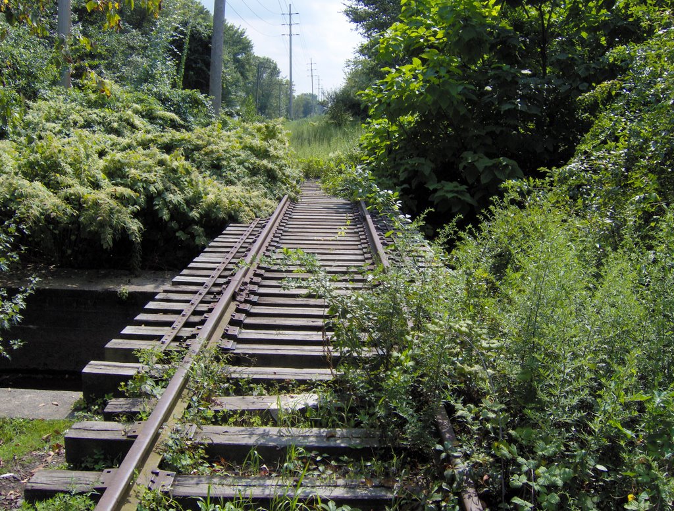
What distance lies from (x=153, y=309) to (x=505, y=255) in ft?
11.2

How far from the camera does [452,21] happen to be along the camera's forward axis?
30.0 ft

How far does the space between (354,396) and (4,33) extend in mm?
3574

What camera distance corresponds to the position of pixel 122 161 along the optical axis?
8.38 metres

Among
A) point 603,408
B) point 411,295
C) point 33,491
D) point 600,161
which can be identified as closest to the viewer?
point 603,408

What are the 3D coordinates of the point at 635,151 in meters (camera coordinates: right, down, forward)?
(3.13, -1.09, 5.71)

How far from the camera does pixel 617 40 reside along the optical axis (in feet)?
30.2

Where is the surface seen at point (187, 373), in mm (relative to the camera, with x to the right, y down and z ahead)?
(-998, 786, 3648)

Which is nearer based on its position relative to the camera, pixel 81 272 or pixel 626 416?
pixel 626 416

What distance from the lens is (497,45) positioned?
998 centimetres

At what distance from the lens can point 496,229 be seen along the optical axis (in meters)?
5.24

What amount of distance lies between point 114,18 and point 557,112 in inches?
325

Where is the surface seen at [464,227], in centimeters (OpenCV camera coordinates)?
(224, -49, 960)

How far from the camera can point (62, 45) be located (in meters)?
3.95

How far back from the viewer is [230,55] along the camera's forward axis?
2228 inches

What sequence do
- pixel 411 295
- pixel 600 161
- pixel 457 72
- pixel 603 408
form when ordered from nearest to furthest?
pixel 603 408 → pixel 411 295 → pixel 600 161 → pixel 457 72

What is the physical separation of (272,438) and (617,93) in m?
7.49

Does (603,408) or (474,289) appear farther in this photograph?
(474,289)

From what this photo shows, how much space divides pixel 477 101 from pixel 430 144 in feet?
3.70

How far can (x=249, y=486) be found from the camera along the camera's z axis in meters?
2.85

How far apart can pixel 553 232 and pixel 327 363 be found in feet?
6.52

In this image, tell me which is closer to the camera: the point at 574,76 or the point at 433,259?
the point at 433,259

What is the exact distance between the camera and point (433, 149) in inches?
399
